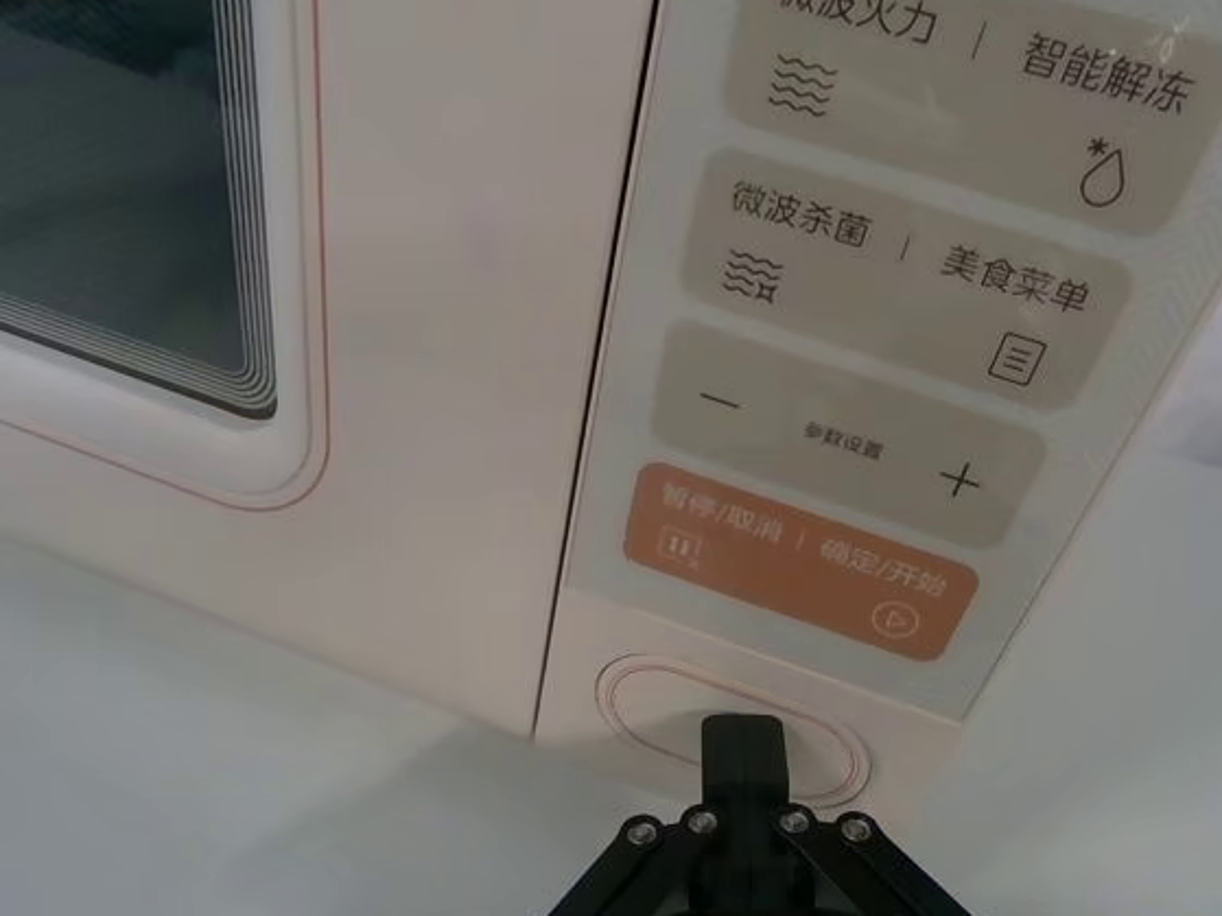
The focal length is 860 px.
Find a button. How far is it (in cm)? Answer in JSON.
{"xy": [871, 447], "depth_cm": 13.2}
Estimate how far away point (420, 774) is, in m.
0.19
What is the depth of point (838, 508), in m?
0.14
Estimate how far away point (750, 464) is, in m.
0.14
